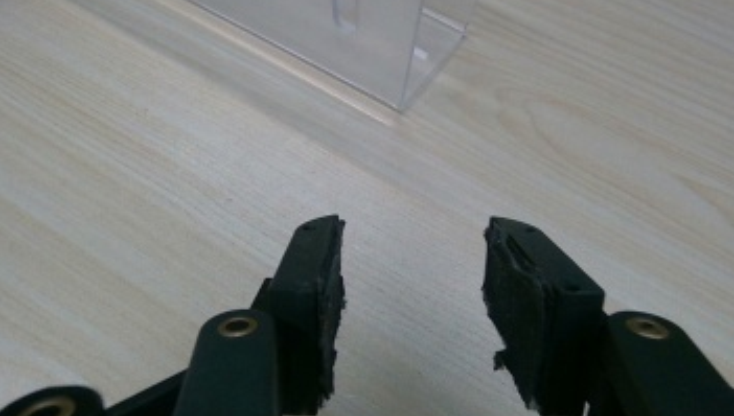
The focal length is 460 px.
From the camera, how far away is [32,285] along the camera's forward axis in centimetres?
14.3

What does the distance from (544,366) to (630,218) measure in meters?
0.129

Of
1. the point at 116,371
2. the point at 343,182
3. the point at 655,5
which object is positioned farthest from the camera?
the point at 655,5

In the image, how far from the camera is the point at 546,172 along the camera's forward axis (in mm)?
184

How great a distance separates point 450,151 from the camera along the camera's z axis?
0.605ft

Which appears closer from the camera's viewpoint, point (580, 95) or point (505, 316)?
point (505, 316)

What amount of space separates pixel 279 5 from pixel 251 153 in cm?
6.2

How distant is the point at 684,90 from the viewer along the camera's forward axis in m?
0.216

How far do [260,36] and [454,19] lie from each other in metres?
0.092

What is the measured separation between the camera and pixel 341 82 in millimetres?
198

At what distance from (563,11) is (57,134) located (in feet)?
0.790

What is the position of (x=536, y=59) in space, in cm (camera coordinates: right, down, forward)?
(8.1, -7.1, 21.8)

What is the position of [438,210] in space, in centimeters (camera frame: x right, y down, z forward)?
(2.7, 0.1, 17.0)

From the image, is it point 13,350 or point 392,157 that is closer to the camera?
point 13,350

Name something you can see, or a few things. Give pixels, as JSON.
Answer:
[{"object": "clear rack", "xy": [350, 15]}]

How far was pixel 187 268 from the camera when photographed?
150 mm

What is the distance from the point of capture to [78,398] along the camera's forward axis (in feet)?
0.188

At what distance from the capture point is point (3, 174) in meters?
0.161
